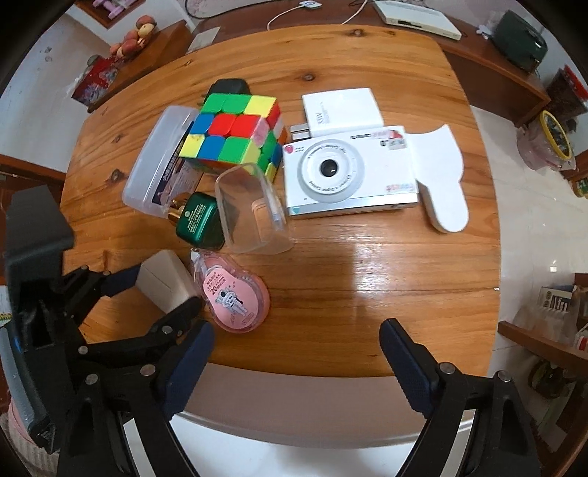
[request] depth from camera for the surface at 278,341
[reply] 162 millimetres, roughly.
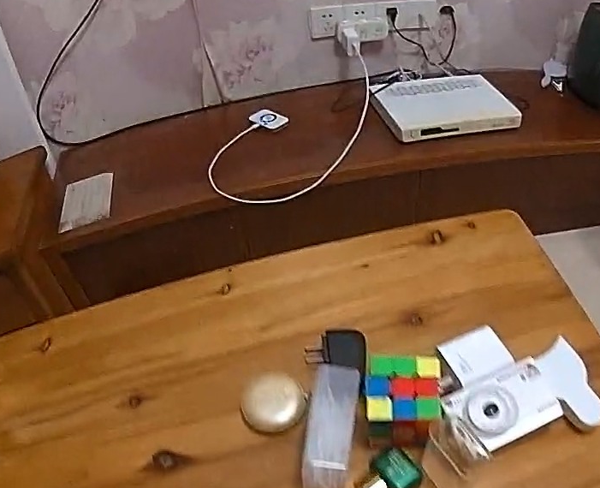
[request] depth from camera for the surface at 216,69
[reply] 1259 millimetres, roughly.
